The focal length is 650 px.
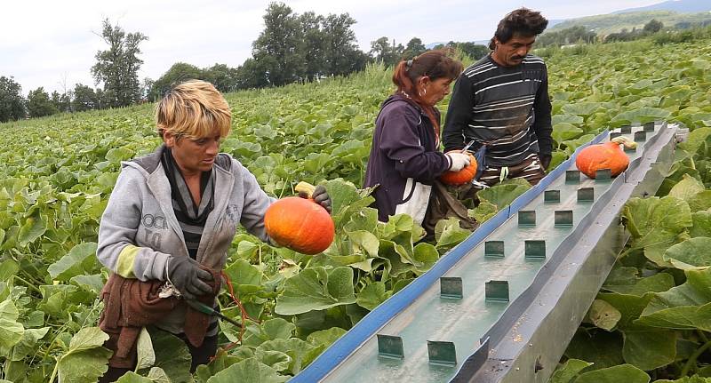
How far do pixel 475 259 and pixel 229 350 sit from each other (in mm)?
1101

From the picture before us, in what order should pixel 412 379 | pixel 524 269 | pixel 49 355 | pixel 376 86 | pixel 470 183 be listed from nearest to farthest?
pixel 412 379 < pixel 524 269 < pixel 49 355 < pixel 470 183 < pixel 376 86

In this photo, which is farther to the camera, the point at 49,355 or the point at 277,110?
the point at 277,110

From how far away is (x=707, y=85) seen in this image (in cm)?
631

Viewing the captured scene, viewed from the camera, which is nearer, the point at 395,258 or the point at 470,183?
the point at 395,258

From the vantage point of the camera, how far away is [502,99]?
3.67m

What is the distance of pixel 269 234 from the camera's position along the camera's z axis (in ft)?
7.32

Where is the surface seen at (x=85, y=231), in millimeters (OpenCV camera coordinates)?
(-1728, 256, 4191)

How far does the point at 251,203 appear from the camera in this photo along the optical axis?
2.31 meters

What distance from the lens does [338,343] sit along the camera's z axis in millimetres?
1275

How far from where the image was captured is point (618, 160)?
259 centimetres

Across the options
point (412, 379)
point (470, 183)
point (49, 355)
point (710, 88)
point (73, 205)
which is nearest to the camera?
point (412, 379)

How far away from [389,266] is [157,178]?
3.19ft

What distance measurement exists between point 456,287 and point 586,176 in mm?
1407

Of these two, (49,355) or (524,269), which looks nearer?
(524,269)

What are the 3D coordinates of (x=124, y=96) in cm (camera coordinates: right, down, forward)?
(-2059, -849, 5841)

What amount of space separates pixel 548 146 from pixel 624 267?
1.92 meters

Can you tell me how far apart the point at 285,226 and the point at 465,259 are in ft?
2.08

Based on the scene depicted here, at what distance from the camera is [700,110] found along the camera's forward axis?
4.45 metres

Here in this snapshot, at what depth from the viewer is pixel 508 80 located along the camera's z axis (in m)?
3.65

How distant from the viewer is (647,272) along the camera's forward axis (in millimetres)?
2311

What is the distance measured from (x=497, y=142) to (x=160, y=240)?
91.2 inches

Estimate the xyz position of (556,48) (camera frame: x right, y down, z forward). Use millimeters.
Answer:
(7679, -5458, 24953)
